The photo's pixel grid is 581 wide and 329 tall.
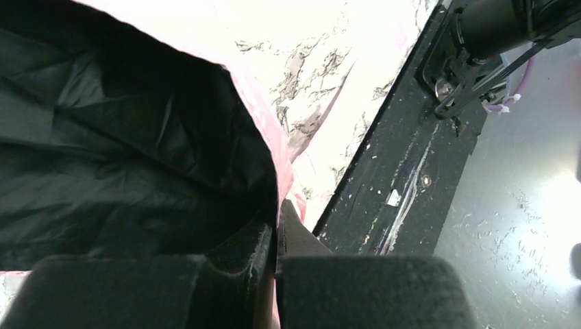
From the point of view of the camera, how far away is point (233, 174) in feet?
0.617

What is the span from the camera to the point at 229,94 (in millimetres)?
181

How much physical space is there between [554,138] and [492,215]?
21.1 cm

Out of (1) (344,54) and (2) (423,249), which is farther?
(2) (423,249)

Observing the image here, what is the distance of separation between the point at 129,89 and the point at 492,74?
1.200 feet

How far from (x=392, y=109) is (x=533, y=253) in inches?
11.54

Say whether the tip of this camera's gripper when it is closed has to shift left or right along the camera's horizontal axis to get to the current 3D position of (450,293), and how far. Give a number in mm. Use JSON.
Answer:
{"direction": "right", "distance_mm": 25}

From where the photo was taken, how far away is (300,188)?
0.224 m

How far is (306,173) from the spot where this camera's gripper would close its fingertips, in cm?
8.1

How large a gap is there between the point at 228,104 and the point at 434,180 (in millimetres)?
221

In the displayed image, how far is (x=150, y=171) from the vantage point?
177 mm

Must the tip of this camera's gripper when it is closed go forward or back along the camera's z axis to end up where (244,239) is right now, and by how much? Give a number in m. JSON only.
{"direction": "back", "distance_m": 0.057}

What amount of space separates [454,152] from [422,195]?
7.0 centimetres

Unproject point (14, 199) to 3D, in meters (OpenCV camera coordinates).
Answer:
(-0.142, 0.016, 0.149)

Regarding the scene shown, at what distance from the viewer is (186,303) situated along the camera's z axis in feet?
0.104

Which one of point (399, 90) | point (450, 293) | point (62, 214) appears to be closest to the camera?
point (450, 293)

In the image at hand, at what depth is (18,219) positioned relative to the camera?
14.9 cm

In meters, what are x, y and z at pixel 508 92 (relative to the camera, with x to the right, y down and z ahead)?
(0.276, -0.097, 0.377)

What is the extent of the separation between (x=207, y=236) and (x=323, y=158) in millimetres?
106

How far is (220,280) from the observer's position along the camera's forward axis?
0.043m

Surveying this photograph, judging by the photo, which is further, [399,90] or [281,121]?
[399,90]

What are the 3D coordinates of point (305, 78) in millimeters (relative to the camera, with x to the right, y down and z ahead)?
(10, -71, 234)

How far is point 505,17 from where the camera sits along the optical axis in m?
0.278

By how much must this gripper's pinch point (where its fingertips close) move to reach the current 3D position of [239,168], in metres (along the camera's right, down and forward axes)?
(-0.027, -0.018, 0.039)

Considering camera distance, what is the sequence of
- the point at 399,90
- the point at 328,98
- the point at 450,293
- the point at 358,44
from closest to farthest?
the point at 450,293 → the point at 328,98 → the point at 358,44 → the point at 399,90

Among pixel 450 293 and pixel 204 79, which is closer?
pixel 450 293

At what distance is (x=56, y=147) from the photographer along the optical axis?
0.157m
